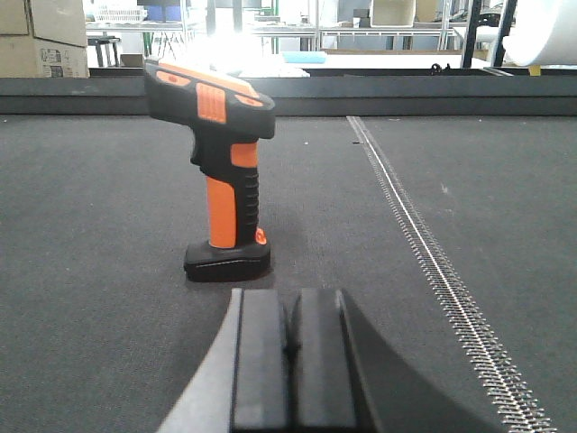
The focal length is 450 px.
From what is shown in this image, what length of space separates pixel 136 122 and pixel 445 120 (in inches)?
24.75

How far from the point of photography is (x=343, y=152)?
732mm

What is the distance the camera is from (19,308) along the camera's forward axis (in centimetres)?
36.0

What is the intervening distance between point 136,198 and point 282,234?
0.675 feet

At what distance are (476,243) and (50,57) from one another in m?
0.974

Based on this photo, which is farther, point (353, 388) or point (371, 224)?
point (371, 224)

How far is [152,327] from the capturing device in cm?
33.8

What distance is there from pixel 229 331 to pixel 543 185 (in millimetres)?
617

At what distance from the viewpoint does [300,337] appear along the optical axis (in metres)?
0.094

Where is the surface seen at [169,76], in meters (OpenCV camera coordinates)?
(-0.084, -0.089, 0.318)

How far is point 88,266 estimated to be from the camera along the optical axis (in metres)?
0.416

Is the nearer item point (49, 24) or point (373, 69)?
point (49, 24)

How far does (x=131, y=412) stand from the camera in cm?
26.9

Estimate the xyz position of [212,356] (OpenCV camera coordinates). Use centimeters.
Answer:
(-1.5, 3.1, 8.9)

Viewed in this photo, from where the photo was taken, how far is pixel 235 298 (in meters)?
0.107

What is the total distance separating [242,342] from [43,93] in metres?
1.028

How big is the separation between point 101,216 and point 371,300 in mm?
321

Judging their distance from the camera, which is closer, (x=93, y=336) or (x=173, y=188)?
(x=93, y=336)

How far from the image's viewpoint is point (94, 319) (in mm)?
347

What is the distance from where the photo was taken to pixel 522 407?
0.898 feet

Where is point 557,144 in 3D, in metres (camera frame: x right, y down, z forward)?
(0.456, -0.097, 0.764)

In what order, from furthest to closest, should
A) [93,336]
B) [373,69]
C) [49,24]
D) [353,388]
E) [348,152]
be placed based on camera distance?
[373,69], [49,24], [348,152], [93,336], [353,388]

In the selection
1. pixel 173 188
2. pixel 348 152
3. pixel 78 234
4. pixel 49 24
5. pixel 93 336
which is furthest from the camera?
pixel 49 24
